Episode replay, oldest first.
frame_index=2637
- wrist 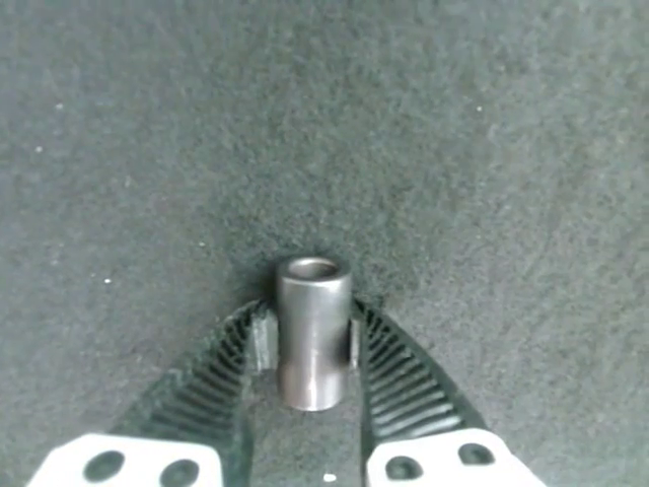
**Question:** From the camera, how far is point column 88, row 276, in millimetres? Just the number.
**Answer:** 128

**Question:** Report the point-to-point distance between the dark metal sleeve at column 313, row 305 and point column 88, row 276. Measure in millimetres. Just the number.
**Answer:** 65

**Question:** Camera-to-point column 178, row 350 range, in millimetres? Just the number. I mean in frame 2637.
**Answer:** 136

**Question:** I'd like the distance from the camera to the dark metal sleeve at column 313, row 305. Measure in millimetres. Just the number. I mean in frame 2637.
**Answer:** 111

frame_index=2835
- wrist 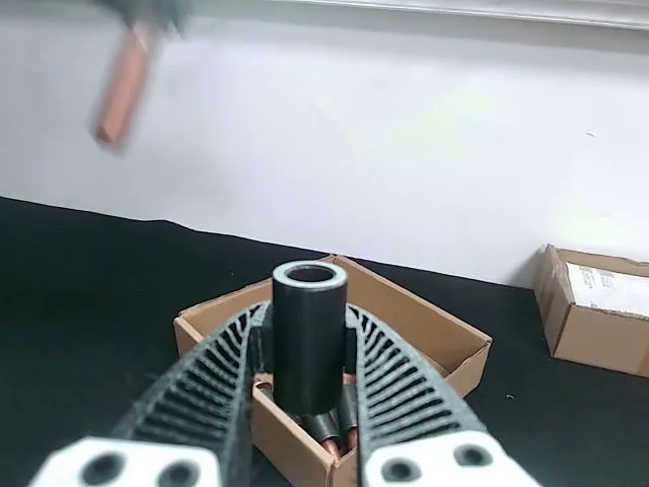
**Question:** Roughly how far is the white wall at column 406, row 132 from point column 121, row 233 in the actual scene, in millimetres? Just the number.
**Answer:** 368

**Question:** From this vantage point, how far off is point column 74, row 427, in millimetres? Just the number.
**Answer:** 295

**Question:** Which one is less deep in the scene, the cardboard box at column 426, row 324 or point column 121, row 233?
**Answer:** cardboard box at column 426, row 324

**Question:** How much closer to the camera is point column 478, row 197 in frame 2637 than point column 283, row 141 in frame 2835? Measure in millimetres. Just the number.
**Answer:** 348

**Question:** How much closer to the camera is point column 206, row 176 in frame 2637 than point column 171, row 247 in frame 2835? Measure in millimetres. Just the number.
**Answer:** 425

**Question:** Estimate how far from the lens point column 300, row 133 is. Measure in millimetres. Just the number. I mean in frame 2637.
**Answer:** 118

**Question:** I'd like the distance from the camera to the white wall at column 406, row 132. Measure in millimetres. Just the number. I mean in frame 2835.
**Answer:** 435

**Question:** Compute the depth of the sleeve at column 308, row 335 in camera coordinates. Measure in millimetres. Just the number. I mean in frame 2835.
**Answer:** 115

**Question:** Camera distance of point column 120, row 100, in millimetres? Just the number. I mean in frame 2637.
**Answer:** 114

